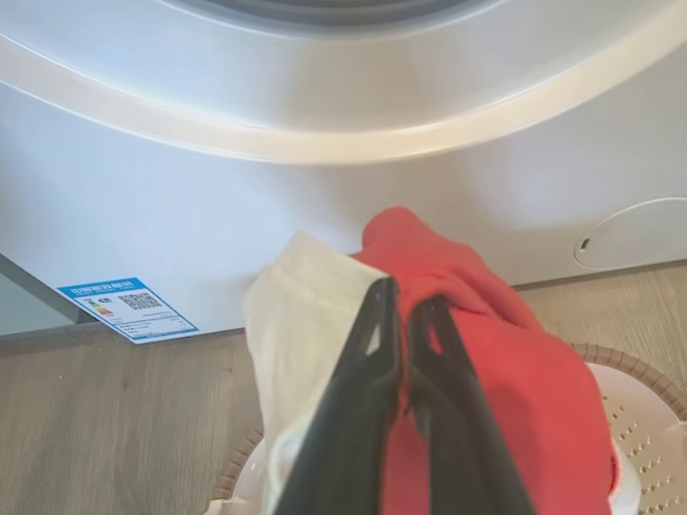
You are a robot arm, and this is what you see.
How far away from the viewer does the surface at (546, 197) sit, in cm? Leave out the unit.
33.7
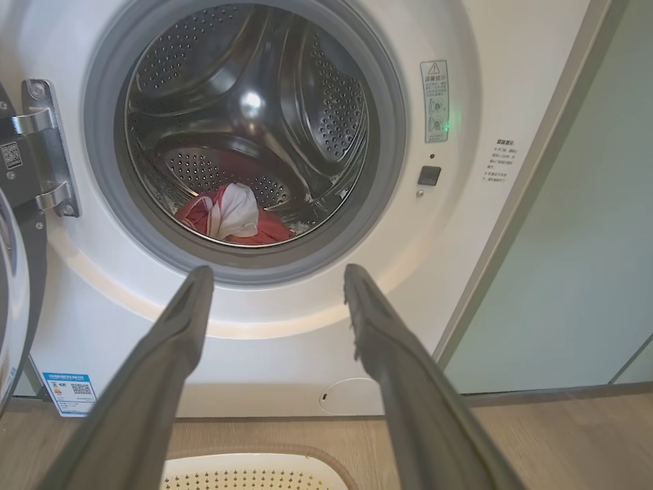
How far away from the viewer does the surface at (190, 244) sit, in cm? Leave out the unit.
41.5
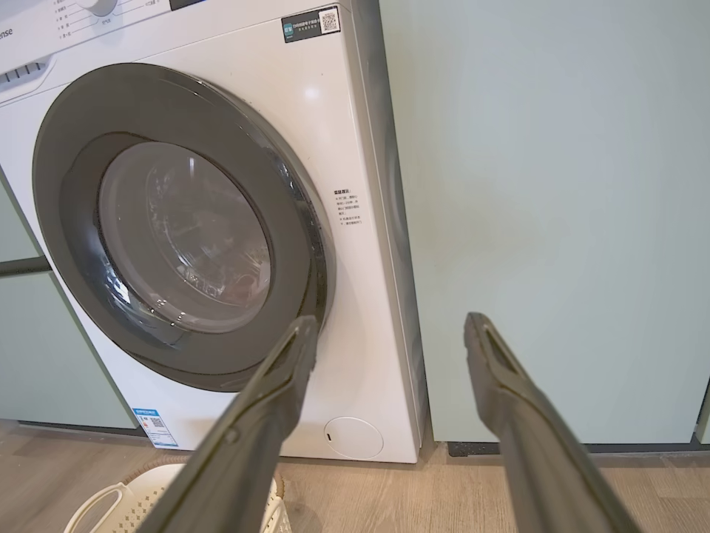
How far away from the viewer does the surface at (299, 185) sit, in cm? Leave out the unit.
45.4
